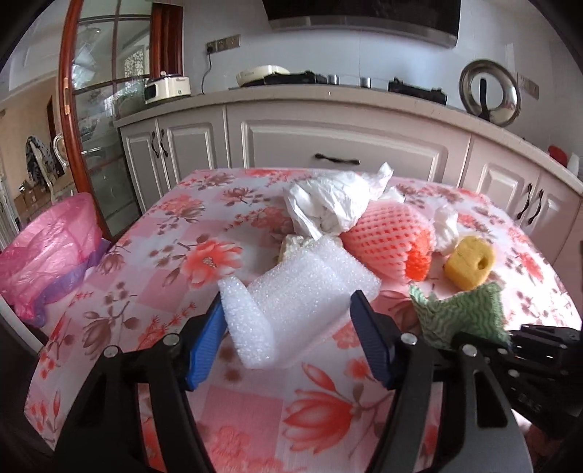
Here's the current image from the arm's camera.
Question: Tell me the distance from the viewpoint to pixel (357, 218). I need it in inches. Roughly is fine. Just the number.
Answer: 8

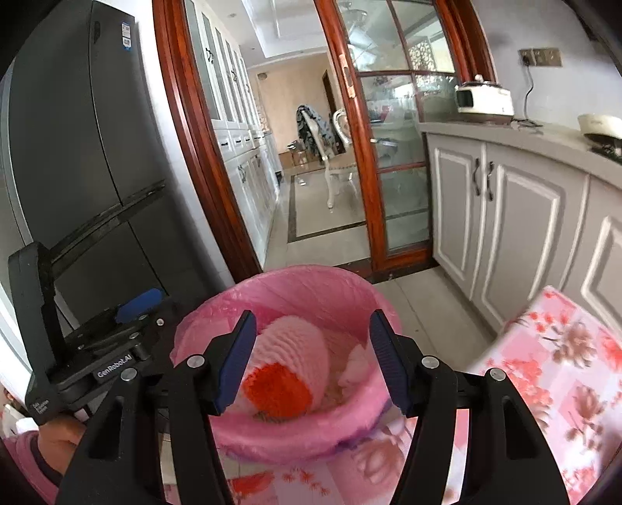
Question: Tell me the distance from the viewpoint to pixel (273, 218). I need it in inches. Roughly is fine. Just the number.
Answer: 102

